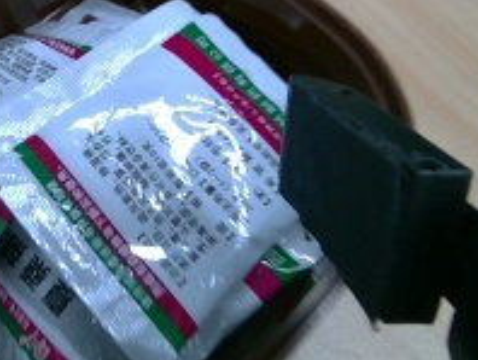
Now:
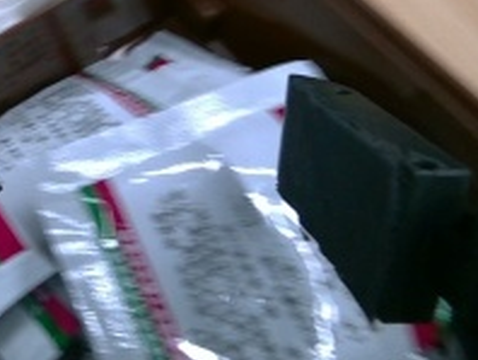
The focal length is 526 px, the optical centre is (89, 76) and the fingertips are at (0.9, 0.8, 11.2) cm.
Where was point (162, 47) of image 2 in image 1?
[92, 8]
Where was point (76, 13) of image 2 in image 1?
out of view
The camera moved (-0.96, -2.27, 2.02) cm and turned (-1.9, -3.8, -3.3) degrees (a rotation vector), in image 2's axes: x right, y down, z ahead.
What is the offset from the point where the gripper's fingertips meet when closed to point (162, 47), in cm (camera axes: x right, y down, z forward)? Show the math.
Same point in image 1: (92, 8)
Lens distortion: small
Corrected for the turn = (92, 8) rotated by (1.9, 3.8, 3.3) degrees = (131, -9)
Parallax in y = -9 - 47 = -56 px
Pixels from centre = -9 - 76 = -85 px
Depth = (focal length * move down - pixels from centre * move ahead) / parallax = (526 * (-2.27) - (-85) * 2.02) / (-56) = (-1194.02 - (-171.7)) / (-56) = -1022.32 / (-56) = 18.3 cm
Right of the camera = (x - centre x) * depth / focal length = (162 - 89) * 18.3 / 526 = 2.5 cm
Down from the camera = (y - centre y) * depth / focal length = (47 - 76) * 18.3 / 526 = -1.0 cm
From the fingertips = (right, down, depth) - fingertips = (2.5, -1.0, 18.3) - (0.9, 0.8, 11.2) = (1.6, -1.8, 7.1) cm
Between the fingers? no
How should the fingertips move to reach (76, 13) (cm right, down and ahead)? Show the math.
Same point in image 1: out of view, so can't triangulate
Depth by eye ~ 15.0 cm
Right of the camera = (x - centre x) * depth / focal length = (76 - 89) * 15.0 / 526 = -0.4 cm
Down from the camera = (y - centre y) * depth / focal length = (13 - 76) * 15.0 / 526 = -1.8 cm
From the fingertips = (right, down, depth) - fingertips = (-0.4, -1.8, 15.0) - (0.9, 0.8, 11.2) = (-1.3, -2.6, 3.8) cm
Between the fingers? no
